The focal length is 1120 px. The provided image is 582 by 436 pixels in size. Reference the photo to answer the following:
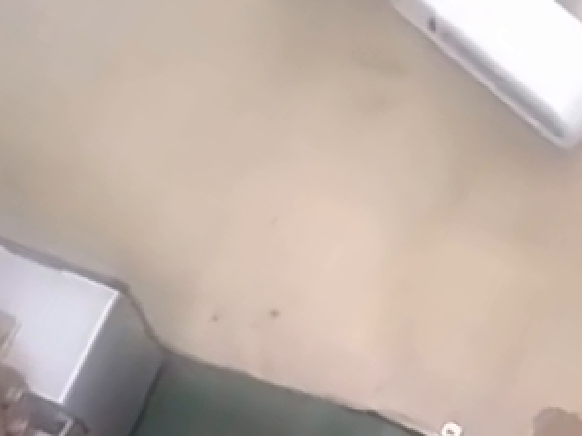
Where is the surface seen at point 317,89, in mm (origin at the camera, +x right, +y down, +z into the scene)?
(11, -52, 453)

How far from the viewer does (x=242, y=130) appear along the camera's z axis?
447mm

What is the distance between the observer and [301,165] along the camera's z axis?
1.435 ft

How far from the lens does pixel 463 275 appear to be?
1.361ft

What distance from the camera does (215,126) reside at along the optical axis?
0.449 meters

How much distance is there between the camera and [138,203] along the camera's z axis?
0.436 meters

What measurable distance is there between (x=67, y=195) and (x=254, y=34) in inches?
3.94

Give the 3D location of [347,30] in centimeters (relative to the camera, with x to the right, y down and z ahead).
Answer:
(2.3, -7.7, 46.2)

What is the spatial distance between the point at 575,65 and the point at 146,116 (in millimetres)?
169

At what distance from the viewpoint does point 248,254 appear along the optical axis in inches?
16.68

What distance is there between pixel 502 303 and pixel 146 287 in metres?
0.132

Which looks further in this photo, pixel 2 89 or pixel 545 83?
pixel 2 89

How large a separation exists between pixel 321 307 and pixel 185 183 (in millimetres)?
72

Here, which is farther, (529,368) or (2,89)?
(2,89)

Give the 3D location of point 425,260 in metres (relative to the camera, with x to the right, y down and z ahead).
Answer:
(0.051, 0.016, 0.418)

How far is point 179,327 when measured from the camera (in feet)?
1.366

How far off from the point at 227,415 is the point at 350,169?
105mm

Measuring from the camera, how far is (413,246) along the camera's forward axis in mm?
420

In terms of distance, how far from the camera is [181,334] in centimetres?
41.5

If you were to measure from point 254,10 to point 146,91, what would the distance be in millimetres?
56
